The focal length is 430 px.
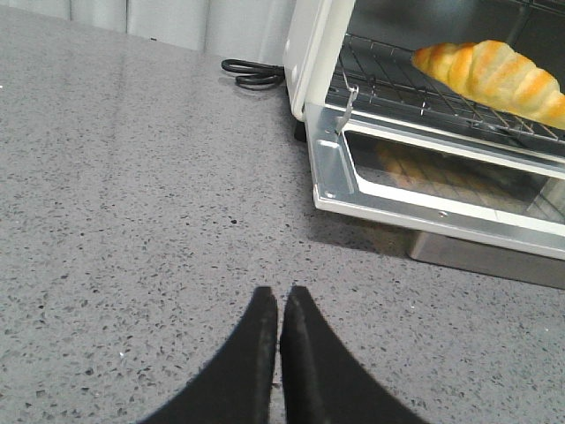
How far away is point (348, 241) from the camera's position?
287 mm

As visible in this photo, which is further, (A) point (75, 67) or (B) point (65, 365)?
(A) point (75, 67)

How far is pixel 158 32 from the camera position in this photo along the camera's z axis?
612 mm

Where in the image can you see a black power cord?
(252,72)

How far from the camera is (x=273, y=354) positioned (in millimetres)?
92

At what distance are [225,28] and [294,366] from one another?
1.997 ft

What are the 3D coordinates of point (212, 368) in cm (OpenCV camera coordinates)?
(-1.2, 2.9, 7.1)

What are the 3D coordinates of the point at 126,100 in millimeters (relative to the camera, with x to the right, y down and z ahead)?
(-146, -86, 407)

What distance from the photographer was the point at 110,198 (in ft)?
0.881

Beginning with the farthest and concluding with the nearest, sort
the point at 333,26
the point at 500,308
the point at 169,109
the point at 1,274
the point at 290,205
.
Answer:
the point at 169,109 > the point at 333,26 > the point at 290,205 > the point at 500,308 > the point at 1,274

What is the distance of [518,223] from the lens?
297 mm

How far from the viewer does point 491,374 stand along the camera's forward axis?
0.712 feet

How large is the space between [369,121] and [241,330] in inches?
12.82

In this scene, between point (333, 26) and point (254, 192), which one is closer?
point (254, 192)

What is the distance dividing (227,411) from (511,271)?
282 millimetres

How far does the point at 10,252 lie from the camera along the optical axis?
0.212 meters

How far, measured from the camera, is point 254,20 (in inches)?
24.28
